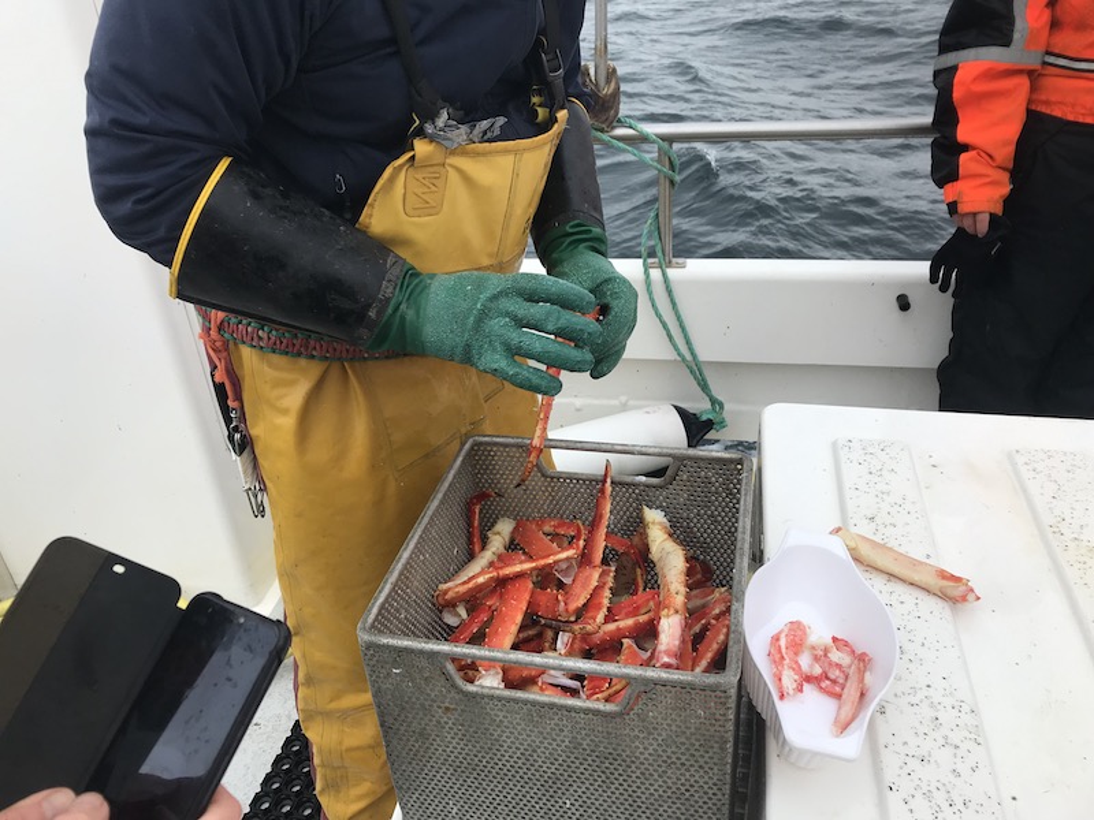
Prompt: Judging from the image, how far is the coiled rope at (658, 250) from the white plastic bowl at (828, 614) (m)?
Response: Around 1.3 m

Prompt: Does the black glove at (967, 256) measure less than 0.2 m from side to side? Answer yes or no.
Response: Yes

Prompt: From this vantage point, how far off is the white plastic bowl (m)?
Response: Around 1.1 m

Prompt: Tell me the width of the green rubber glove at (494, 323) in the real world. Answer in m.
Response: Around 0.1 m

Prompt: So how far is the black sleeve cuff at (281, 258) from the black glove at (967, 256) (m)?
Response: Around 1.4 m

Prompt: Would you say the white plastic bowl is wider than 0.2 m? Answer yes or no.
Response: No

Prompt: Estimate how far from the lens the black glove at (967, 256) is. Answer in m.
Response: Around 2.1 m

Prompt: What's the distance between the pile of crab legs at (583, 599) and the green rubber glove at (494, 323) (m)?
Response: Around 0.3 m

